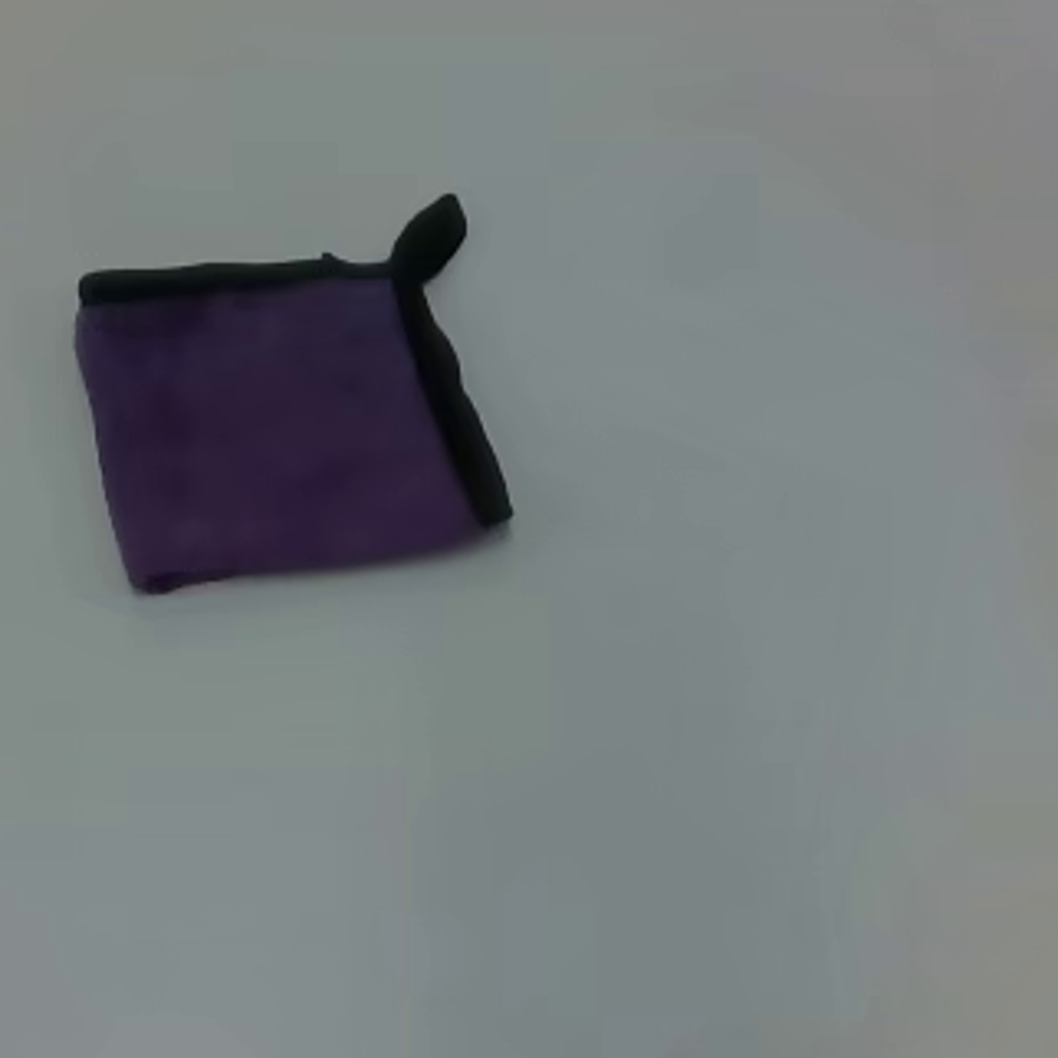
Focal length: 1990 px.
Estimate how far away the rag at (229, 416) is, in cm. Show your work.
Real size ≈ 11.0 cm
Opposite edges: (98, 443), (458, 371)
Size in the image = √((458 - 98)² + (443 - 371)²) = 367 px
Depth = focal length × real size / size in the image = 1990 × 11.0 / 367 = 59.6 cm
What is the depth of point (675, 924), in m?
0.512
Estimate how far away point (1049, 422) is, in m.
0.598
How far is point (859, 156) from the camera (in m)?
0.657
